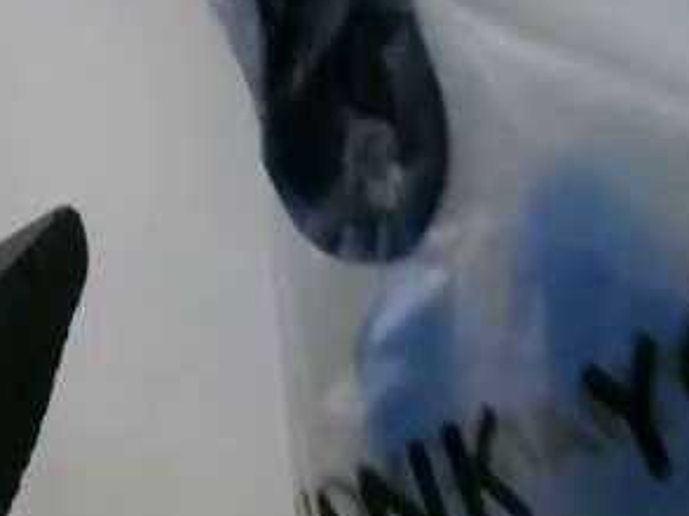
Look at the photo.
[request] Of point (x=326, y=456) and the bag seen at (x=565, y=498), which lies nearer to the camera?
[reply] the bag seen at (x=565, y=498)
